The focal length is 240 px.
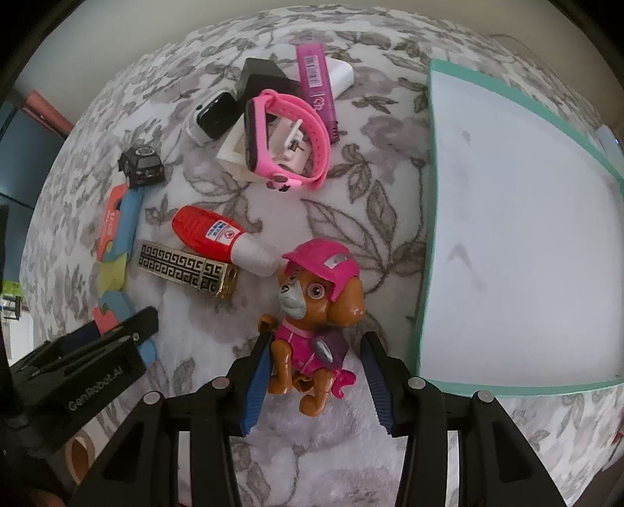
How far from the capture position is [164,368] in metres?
0.140

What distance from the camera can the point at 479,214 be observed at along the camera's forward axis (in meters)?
0.124

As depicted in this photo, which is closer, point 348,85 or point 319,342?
point 319,342

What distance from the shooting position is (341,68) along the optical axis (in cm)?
13.4

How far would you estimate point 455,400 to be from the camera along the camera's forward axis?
0.223 ft

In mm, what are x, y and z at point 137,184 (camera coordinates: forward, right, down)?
(146, -146, -74)

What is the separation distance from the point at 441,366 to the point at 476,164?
0.450 feet

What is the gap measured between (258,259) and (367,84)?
0.580ft

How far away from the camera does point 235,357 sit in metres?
0.134

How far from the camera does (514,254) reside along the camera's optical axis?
11.6cm

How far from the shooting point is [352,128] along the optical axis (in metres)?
0.150

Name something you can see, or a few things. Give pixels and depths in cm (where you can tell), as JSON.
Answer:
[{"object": "red bottle", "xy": [207, 230], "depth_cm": 12.8}, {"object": "gold patterned case", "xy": [187, 269], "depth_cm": 13.2}, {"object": "black toy car", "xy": [142, 166], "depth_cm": 14.2}, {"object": "purple stick", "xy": [316, 86], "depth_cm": 12.4}, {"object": "smartwatch", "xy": [213, 117], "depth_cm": 14.8}, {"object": "pink watch band", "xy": [289, 137]}]

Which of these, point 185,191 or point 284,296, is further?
point 185,191

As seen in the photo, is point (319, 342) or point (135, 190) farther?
point (135, 190)

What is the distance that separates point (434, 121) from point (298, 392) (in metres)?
0.179

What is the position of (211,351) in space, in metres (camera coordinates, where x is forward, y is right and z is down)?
(0.137, -0.067, 0.049)

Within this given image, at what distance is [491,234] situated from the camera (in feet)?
0.396

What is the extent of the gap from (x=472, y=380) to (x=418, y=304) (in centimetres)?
6.1
